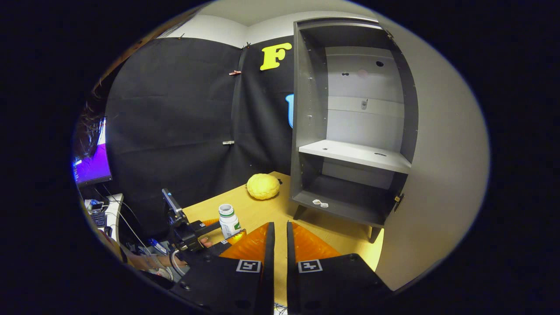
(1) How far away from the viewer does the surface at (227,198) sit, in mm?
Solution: 662
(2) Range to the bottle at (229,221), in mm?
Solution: 296
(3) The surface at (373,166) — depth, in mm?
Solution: 289
